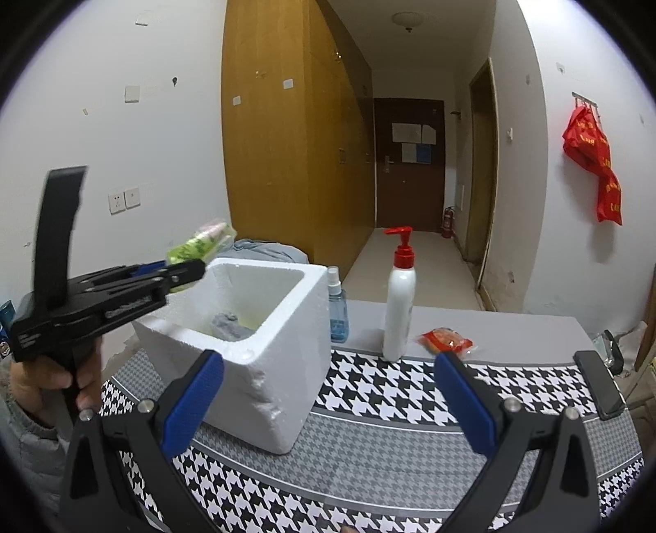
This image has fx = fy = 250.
1. How far back from the lens is the surface at (x=473, y=271)?
[A] 232 centimetres [B] 117 centimetres [C] 461 centimetres [D] 917 centimetres
A
2. From where the camera stands, is the surface at (x=453, y=262) or the surface at (x=320, y=161) closer?
[A] the surface at (x=320, y=161) [B] the surface at (x=453, y=262)
A
3. What's the depth to the surface at (x=336, y=350)?
[A] 40 centimetres [B] 14 centimetres [C] 68 centimetres [D] 24 centimetres
A
